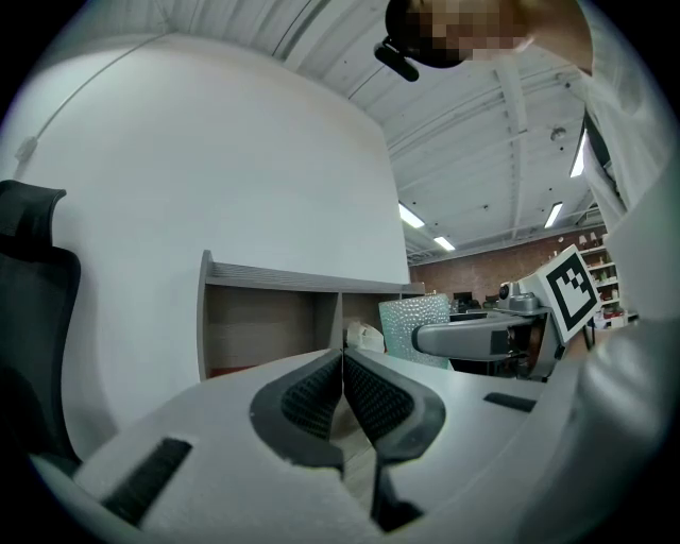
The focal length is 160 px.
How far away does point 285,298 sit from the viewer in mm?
452

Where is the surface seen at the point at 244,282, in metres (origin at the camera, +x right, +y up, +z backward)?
(-0.181, -0.021, -0.276)

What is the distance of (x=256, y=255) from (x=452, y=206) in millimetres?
3368

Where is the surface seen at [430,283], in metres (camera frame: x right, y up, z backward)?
(2.990, -0.398, -4.922)

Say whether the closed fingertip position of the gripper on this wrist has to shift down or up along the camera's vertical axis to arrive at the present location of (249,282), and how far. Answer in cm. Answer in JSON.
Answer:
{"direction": "up", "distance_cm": 3.3}

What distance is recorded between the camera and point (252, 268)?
0.389 m

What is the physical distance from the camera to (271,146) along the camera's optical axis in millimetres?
488

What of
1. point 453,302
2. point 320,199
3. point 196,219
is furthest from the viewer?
point 453,302

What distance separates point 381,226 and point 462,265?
195.49 inches

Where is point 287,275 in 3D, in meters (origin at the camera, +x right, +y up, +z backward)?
(-0.153, -0.013, -0.447)

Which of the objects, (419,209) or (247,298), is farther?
(419,209)

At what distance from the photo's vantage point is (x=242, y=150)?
41.6 cm

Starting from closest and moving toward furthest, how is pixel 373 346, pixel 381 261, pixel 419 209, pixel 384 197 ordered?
pixel 373 346
pixel 381 261
pixel 384 197
pixel 419 209

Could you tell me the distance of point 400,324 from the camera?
0.159 metres

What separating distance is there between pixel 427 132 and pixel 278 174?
182.9cm

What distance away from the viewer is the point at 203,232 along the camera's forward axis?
1.085ft

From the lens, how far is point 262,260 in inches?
16.78

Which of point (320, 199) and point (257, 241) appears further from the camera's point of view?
point (320, 199)

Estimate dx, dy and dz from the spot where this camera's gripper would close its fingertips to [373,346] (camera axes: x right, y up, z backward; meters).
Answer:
(0.094, -0.183, -0.358)

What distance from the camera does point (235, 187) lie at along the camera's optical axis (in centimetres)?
39.6

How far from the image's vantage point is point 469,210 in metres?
2.591

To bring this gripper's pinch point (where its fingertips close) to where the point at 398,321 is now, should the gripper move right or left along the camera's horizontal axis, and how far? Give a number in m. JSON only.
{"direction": "right", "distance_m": 0.054}

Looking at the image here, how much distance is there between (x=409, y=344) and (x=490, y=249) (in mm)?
5639

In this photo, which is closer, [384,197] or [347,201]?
[347,201]

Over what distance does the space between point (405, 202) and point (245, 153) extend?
2732 millimetres

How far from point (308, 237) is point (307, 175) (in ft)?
0.882

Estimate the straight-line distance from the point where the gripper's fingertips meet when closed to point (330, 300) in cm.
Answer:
32.4
